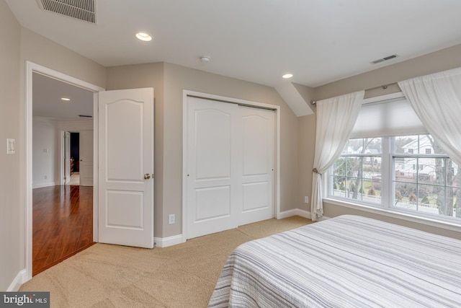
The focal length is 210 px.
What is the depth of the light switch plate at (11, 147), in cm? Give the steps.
Edges: (10, 138), (10, 154)
True size: about 13.5 cm
Size in the image = 154 - 138 = 16 px
Distance = focal length * true size / size in the image = 210 * 13.5 / 16 = 177.2 cm
